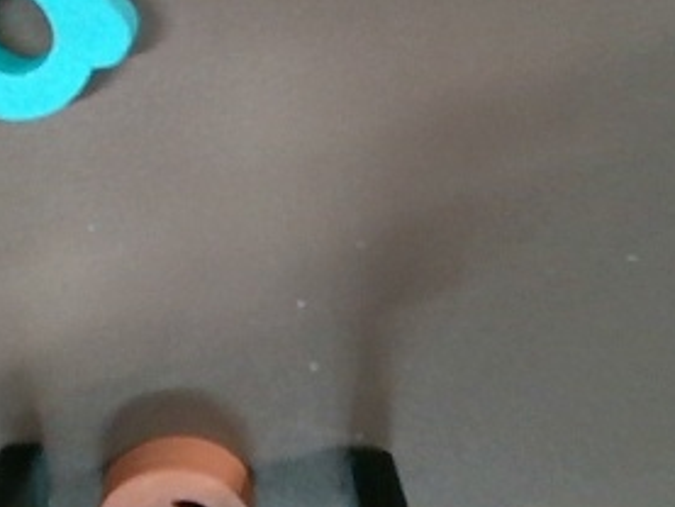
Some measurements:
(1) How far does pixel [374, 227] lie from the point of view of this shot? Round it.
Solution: From where the picture was taken, pixel [374, 227] is about 14 centimeters away.
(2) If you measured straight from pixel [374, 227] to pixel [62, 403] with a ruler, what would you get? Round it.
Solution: Measured point to point, pixel [374, 227] and pixel [62, 403] are 6 centimeters apart.
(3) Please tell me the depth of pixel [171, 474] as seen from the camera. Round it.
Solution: The distance between the camera and pixel [171, 474] comes out to 15 centimeters.
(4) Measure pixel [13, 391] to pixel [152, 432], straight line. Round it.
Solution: In the real scene, pixel [13, 391] and pixel [152, 432] are separated by 2 centimeters, point to point.
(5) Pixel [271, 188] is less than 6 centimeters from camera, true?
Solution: No
